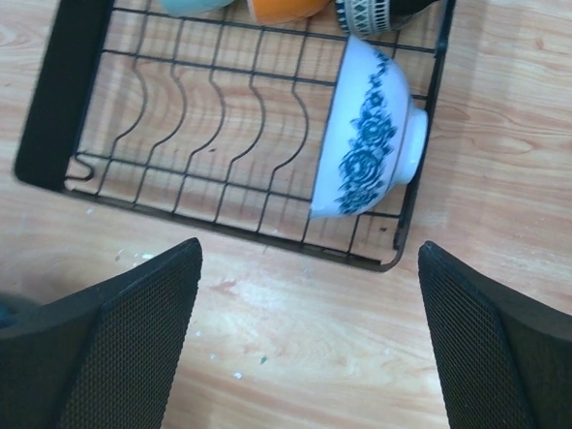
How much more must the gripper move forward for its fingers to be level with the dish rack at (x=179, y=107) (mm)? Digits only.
211
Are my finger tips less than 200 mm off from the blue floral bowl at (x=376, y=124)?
Yes.
